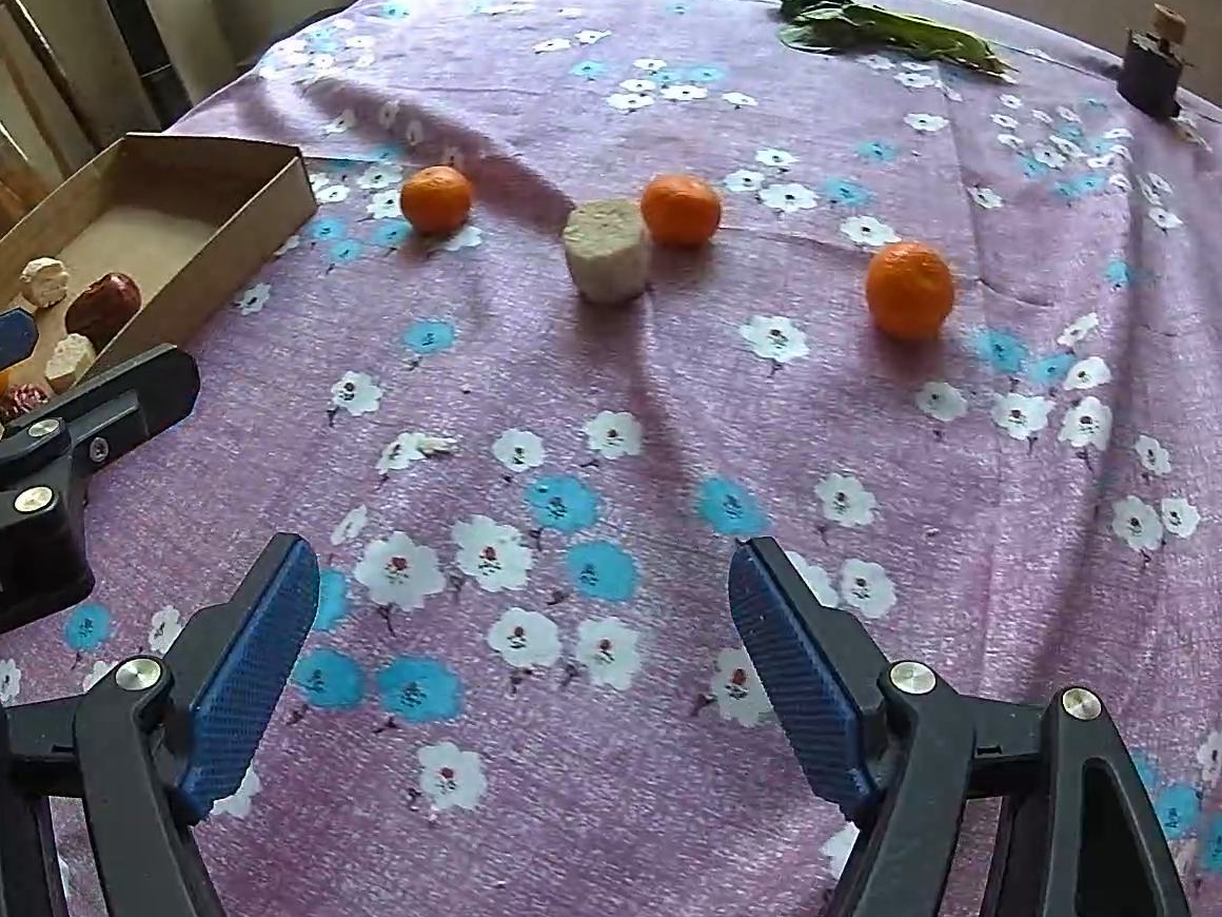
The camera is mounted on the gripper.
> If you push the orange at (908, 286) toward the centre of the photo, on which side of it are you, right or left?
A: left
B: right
B: right
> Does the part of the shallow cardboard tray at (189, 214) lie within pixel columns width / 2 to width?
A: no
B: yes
A: no
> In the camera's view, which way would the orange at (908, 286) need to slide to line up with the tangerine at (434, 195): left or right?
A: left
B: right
A: left
